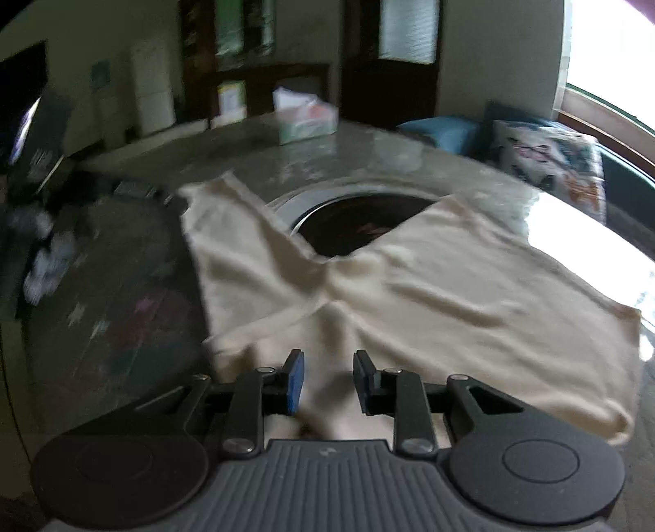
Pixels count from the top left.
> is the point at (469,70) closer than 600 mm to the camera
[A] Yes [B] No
B
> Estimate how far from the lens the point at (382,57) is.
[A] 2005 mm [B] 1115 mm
A
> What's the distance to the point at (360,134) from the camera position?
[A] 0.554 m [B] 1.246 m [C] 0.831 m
A
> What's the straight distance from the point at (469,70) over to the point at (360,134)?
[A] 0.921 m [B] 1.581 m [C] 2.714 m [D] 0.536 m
B
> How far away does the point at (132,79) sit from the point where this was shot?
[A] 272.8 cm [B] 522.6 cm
A
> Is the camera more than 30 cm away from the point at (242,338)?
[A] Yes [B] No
B
